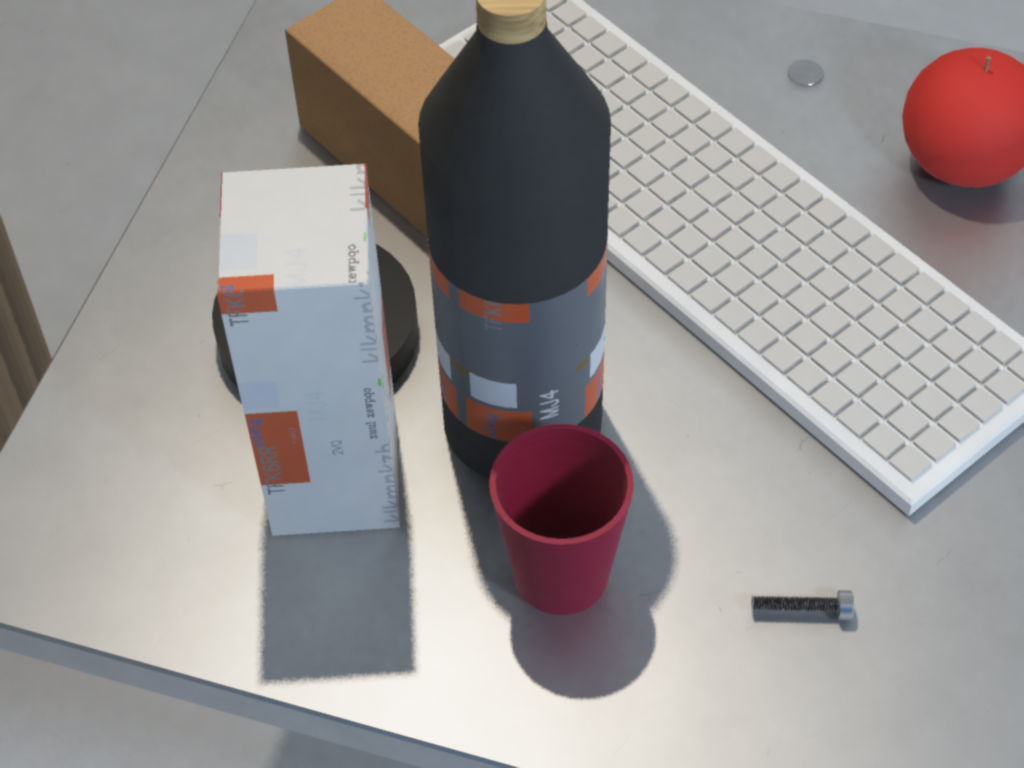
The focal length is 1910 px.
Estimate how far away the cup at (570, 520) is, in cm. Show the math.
Physical size ≈ 6.4 cm
Edges: (492, 499), (620, 535)
Apparent size = sqrt((620 - 492)^2 + (535 - 499)^2) = 133 px
Distance from the camera = focal length * physical size / apparent size = 1910 * 6.4 / 133 = 91.9 cm
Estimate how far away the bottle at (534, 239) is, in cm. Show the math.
Physical size ≈ 8.5 cm
Edges: (428, 239), (607, 239)
Apparent size = 607 - 428 = 179 px
Distance from the camera = focal length * physical size / apparent size = 1910 * 8.5 / 179 = 90.7 cm
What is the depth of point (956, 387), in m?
1.041
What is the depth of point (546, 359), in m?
0.943
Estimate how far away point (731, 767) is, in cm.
92.9
